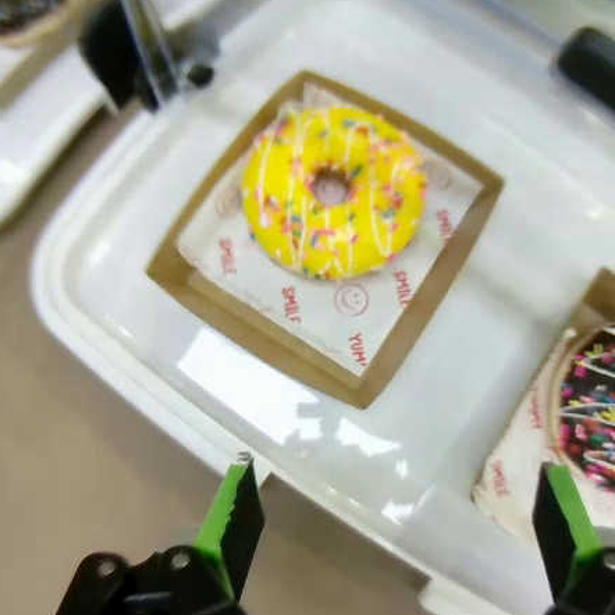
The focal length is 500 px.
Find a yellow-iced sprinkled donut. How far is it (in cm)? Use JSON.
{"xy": [334, 185], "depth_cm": 25.7}
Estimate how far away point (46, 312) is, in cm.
22.6
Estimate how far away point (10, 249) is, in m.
0.256
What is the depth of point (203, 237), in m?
0.252
